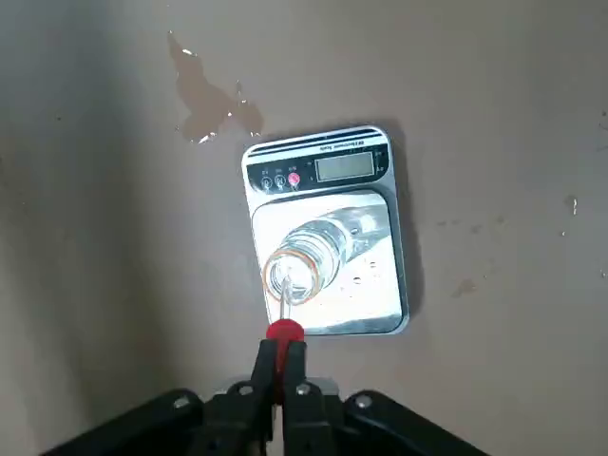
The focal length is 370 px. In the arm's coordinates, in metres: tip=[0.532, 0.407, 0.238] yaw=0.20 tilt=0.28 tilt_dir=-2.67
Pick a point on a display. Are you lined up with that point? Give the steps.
Display: pixel (344, 168)
Where the gripper would land: (354, 248)
Gap right in the image ~ -0.013 m
Gap up in the image ~ 0.073 m
Image right, in the arm's axes = (cos(yaw), sin(yaw)) = (cos(0.20), sin(0.20)) = (0.980, 0.199)
Image up, in the arm's axes = (-sin(yaw), cos(yaw)) = (-0.199, 0.980)
Move = gap right * image right + gap up * image up = -0.013 * (0.980, 0.199) + 0.073 * (-0.199, 0.980) = (-0.027, 0.069) m
New position = tip + move = (0.532, 0.407) + (-0.027, 0.069) = (0.505, 0.476) m
Length of the move = sqrt((-0.027)**2 + 0.069**2) = 0.074 m
Lined up (within 0.02 m)? 0.074 >= 0.02, so no
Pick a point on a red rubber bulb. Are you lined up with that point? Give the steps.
Red rubber bulb: pixel (286, 331)
Where the gripper would land: (354, 248)
Gap right in the image ~ -0.001 m
Gap up in the image ~ 0.008 m (as if seen from straight overhead; perspective puts the point's pixel below the landing spot)
Image right, in the arm's axes = (cos(yaw), sin(yaw)) = (cos(0.20), sin(0.20)) = (0.980, 0.199)
Image up, in the arm's axes = (-sin(yaw), cos(yaw)) = (-0.199, 0.980)
Move = gap right * image right + gap up * image up = -0.001 * (0.980, 0.199) + 0.008 * (-0.199, 0.980) = (-0.003, 0.008) m
New position = tip + move = (0.532, 0.407) + (-0.003, 0.008) = (0.529, 0.415) m
Length of the move = sqrt((-0.003)**2 + 0.008**2) = 0.009 m
Lined up (within 0.02 m)? 0.009 < 0.02, so yes
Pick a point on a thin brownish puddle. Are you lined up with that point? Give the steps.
Thin brownish puddle: pixel (210, 100)
Where the gripper would land: (354, 248)
Gap right in the image ~ -0.159 m
Gap up in the image ~ 0.146 m
Image right, in the arm's axes = (cos(yaw), sin(yaw)) = (cos(0.20), sin(0.20)) = (0.980, 0.199)
Image up, in the arm's axes = (-sin(yaw), cos(yaw)) = (-0.199, 0.980)
Move = gap right * image right + gap up * image up = -0.159 * (0.980, 0.199) + 0.146 * (-0.199, 0.980) = (-0.185, 0.111) m
New position = tip + move = (0.532, 0.407) + (-0.185, 0.111) = (0.347, 0.518) m
Length of the move = sqrt((-0.185)**2 + 0.111**2) = 0.216 m
Lined up (within 0.02 m)? 0.216 >= 0.02, so no
